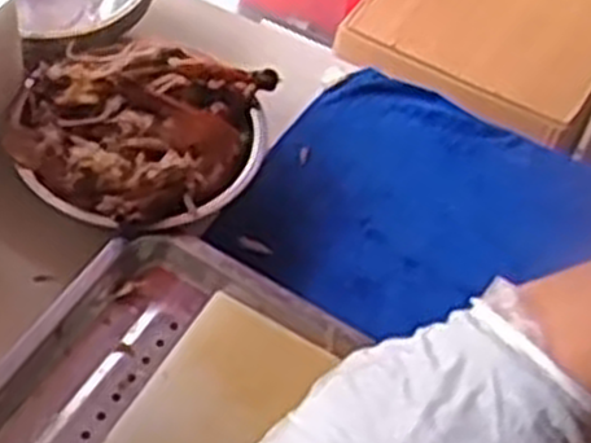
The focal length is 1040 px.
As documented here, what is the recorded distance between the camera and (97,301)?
0.708 m

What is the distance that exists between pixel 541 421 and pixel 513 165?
57.4cm

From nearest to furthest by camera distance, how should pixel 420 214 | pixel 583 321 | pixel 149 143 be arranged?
pixel 583 321 → pixel 149 143 → pixel 420 214

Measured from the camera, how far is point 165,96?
2.549ft

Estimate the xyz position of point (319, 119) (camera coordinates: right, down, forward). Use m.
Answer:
(0.019, -0.088, 0.901)

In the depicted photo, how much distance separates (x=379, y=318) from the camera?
0.794 metres

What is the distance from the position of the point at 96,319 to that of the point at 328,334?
0.156 metres

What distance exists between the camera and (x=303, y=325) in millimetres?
712

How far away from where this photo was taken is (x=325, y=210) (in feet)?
2.766

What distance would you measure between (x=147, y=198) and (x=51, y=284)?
0.343 feet

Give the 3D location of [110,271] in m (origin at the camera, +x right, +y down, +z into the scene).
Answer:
(-0.130, 0.035, 0.721)

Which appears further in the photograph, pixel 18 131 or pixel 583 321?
pixel 18 131

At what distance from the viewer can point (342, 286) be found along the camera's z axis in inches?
31.90

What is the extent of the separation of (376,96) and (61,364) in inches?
15.21

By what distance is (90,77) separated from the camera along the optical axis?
78.0cm

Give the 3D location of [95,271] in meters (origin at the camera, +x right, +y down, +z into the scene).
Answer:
(-0.141, 0.035, 0.719)

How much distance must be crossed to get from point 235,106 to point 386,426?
484 mm

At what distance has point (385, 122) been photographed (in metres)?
0.900

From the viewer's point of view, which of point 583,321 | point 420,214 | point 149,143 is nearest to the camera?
point 583,321

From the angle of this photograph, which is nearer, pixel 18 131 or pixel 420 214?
pixel 18 131

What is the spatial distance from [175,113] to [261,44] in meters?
0.191

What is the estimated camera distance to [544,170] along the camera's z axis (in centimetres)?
89.8
